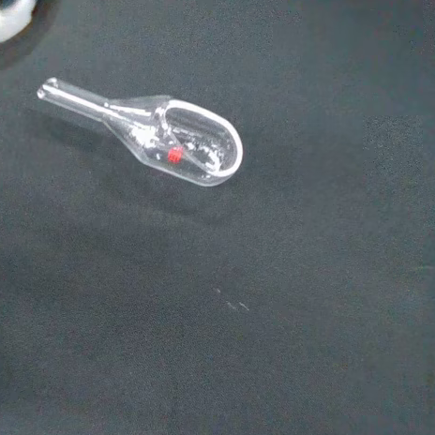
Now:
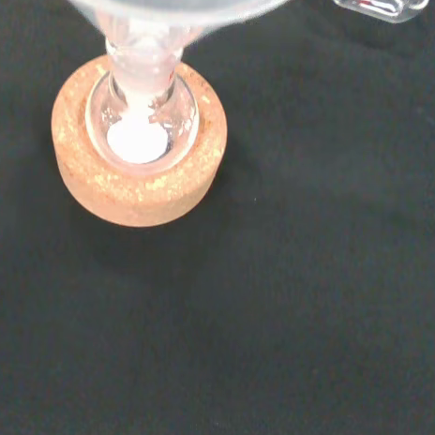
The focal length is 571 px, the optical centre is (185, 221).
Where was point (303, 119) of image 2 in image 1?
[77, 298]
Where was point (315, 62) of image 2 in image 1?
[106, 228]
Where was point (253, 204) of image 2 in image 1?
out of view
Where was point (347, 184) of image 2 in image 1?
[115, 384]
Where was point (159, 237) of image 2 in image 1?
out of view
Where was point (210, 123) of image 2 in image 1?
out of view
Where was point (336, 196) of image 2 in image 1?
[98, 400]
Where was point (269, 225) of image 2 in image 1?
out of view
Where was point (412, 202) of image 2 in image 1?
[192, 408]
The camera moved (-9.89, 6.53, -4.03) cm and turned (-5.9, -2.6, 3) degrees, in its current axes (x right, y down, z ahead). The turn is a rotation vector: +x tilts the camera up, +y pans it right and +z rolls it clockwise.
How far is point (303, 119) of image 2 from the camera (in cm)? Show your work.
Match in image 1: (77, 298)
Lens distortion: small
Corrected for the turn = (77, 298) rotated by (5.9, 2.6, -3) degrees = (107, 243)
Shift in x = 107 - 303 = -196 px
Pixels from centre = 107 - 185 = -78 px
Depth = (focal length × move right - pixels from centre × move ahead) / shift = (571 × (-9.89) - (-78) × (-4.03)) / (-196) = (-5647.19 - 314.34) / (-196) = -5961.53 / (-196) = 30.4 cm
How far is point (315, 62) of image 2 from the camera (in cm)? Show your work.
Match in image 1: (106, 228)
Lens distortion: small
Corrected for the turn = (106, 228) rotated by (5.9, 2.6, -3) degrees = (131, 173)
Shift in x = 131 - 315 = -184 px
Pixels from centre = 131 - 185 = -54 px
Depth = (focal length × move right - pixels from centre × move ahead) / shift = (571 × (-9.89) - (-54) × (-4.03)) / (-184) = (-5647.19 - 217.62) / (-184) = -5864.81 / (-184) = 31.9 cm
